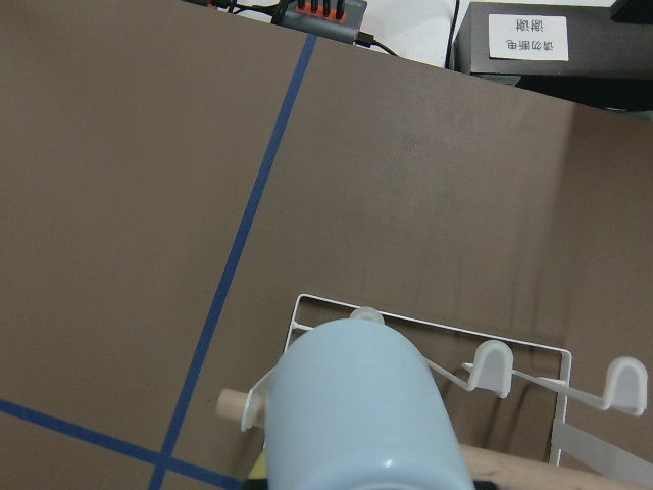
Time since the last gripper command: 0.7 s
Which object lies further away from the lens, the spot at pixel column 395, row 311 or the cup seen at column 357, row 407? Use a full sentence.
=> Ranking the spot at pixel column 395, row 311 and the cup seen at column 357, row 407 by depth, the farther comes out as the spot at pixel column 395, row 311.
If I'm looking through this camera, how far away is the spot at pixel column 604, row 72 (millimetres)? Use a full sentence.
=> The spot at pixel column 604, row 72 has a depth from the camera of 471 millimeters.
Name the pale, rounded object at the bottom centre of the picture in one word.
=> Cup
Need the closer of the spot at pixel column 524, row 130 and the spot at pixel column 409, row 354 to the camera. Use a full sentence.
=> Out of the spot at pixel column 524, row 130 and the spot at pixel column 409, row 354, closest to the camera is the spot at pixel column 409, row 354.
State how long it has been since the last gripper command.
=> It has been 0.7 s since the last gripper command.
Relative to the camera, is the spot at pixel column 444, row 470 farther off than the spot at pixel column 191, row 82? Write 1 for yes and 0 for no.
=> 0
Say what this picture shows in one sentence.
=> A pale blue-grey cup is upside down in front of a white wire rack with rounded hooks, over a brown surface marked with blue lines.
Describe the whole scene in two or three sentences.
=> A brown surface is crossed by blue lines, with a pale blue-grey upside-down cup near the bottom edge. Around the cup are a white wire rack with rounded hook ends and a light wooden rod. At the top are a dark box with a white label in Chinese, some black cables and a grey device with orange-red parts.
